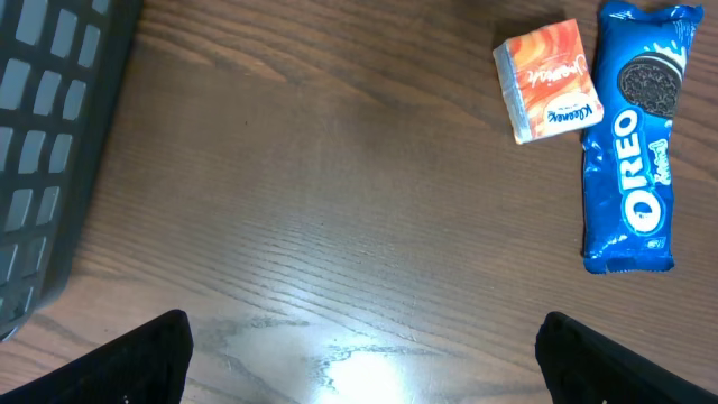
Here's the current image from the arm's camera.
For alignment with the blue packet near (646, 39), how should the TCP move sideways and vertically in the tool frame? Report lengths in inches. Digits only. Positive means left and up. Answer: (-8, +3)
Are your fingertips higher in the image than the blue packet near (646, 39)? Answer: no
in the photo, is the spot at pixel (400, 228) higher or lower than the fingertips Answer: higher
